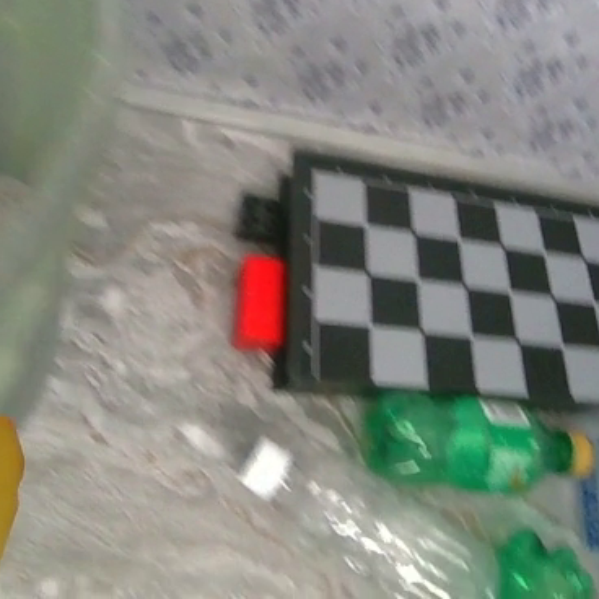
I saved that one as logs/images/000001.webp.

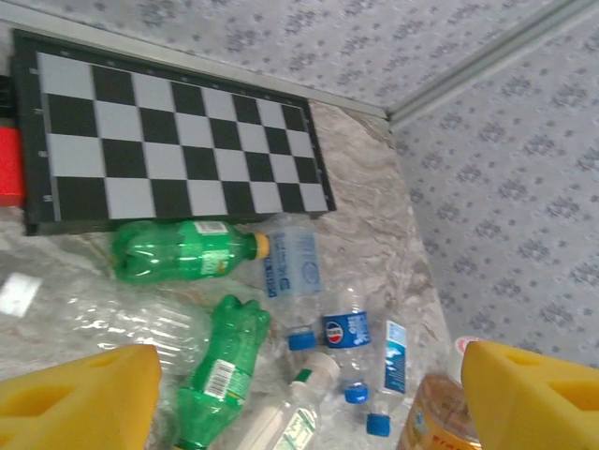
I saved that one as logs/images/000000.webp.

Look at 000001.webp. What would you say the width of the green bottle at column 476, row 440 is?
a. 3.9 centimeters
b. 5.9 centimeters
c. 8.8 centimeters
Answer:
b
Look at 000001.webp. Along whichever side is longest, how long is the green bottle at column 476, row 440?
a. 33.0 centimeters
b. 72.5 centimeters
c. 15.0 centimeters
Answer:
c
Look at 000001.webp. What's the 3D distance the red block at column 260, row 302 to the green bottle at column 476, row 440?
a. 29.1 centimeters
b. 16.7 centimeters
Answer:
b
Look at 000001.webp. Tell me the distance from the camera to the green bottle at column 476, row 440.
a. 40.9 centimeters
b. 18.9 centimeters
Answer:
a
